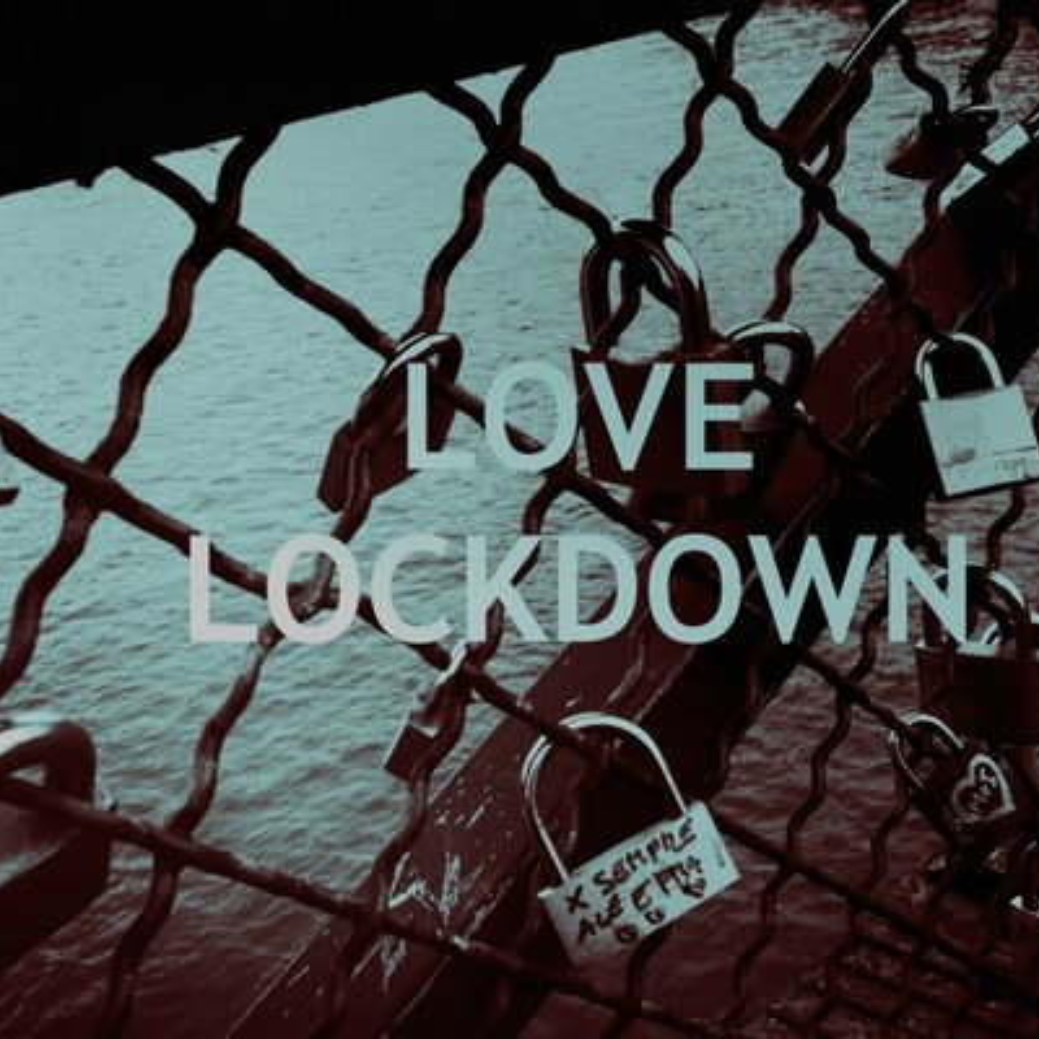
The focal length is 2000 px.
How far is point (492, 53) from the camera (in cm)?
45.9
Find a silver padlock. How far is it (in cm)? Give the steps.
Pixel: (627, 866)
Opposite edges: (601, 713), (640, 938)
Apparent size = sqrt((640 - 601)^2 + (938 - 713)^2) = 228 px
Physical size: about 6.1 cm
Distance from the camera = focal length * physical size / apparent size = 2000 * 6.1 / 228 = 53.5 cm
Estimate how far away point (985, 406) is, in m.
0.599
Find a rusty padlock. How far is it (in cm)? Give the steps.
Pixel: (637, 375)
Opposite edges: (627, 222), (674, 494)
Apparent size = sqrt((674 - 627)^2 + (494 - 222)^2) = 276 px
Physical size: about 7.2 cm
Distance from the camera = focal length * physical size / apparent size = 2000 * 7.2 / 276 = 52.2 cm
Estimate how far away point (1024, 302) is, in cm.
65.1
